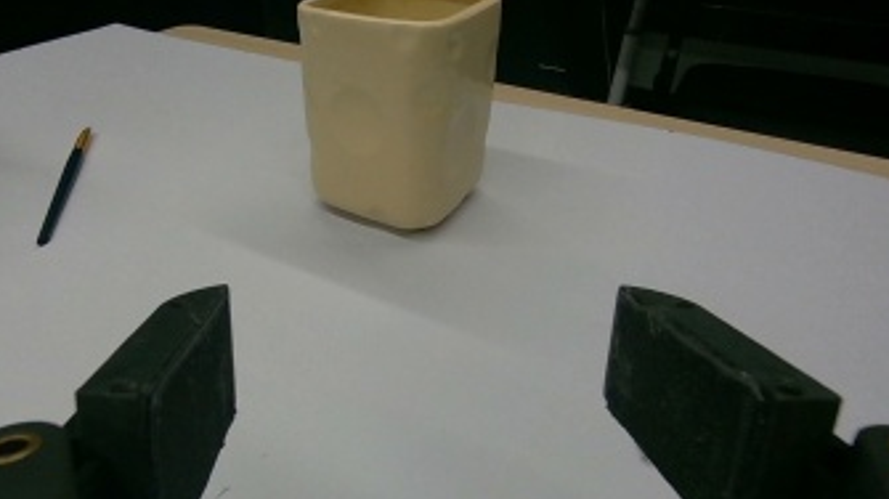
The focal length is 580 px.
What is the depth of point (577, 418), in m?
0.219
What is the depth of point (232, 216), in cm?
33.5
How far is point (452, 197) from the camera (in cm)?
31.2
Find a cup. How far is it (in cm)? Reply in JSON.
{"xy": [399, 102], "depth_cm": 26.4}
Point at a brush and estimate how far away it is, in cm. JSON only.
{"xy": [62, 187], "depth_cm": 35.7}
